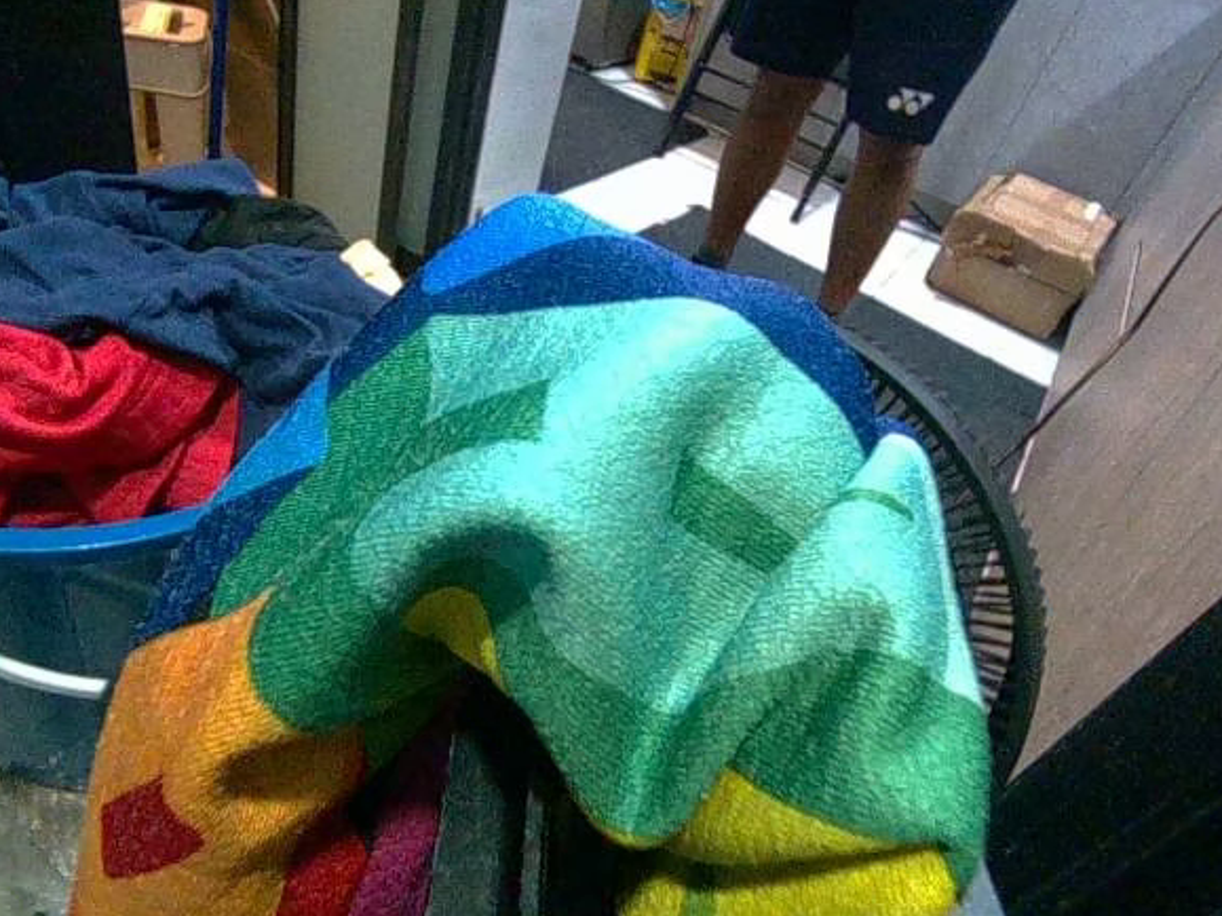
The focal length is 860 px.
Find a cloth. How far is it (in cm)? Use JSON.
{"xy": [613, 486], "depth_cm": 6.2}
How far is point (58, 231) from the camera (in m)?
0.486
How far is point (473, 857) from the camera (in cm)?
6.7
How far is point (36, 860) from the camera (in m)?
0.474
